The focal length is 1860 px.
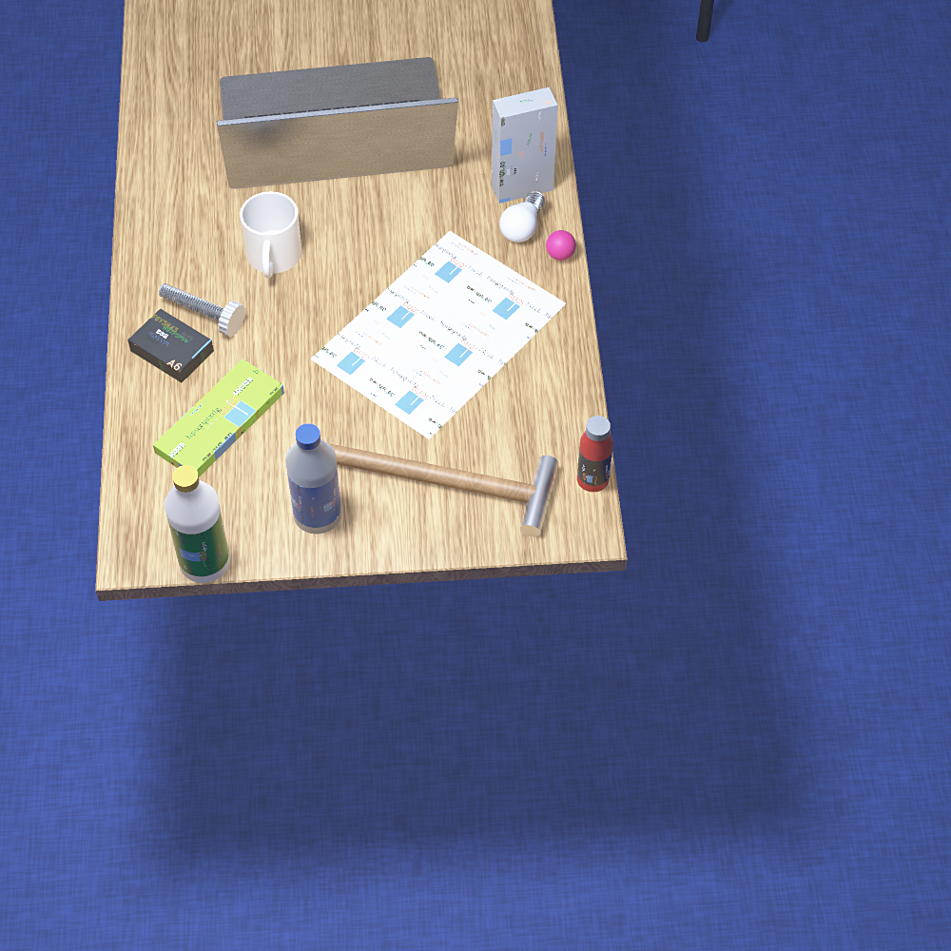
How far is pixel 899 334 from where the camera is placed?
359.5 centimetres

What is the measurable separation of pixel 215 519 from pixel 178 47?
956 millimetres

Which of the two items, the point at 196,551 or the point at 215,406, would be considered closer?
the point at 196,551

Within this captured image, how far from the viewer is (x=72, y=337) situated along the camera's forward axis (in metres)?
3.583

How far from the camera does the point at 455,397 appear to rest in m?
2.501

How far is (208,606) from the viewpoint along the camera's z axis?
10.678 ft

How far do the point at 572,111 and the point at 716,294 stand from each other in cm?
56.1

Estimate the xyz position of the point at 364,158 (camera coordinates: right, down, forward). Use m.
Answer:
(-0.158, -0.454, 2.664)

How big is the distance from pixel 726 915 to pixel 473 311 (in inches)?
42.13

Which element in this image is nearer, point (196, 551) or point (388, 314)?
point (196, 551)

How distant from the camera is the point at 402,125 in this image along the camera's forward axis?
8.450ft

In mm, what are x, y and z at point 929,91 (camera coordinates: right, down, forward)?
(965, -815, 3957)

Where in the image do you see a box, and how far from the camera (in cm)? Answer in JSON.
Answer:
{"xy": [523, 144], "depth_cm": 260.6}

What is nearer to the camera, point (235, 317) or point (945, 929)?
point (235, 317)

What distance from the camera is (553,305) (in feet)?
8.492

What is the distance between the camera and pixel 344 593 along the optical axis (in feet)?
10.726

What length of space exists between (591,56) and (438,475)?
1.869m

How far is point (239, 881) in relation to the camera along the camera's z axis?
2.975m
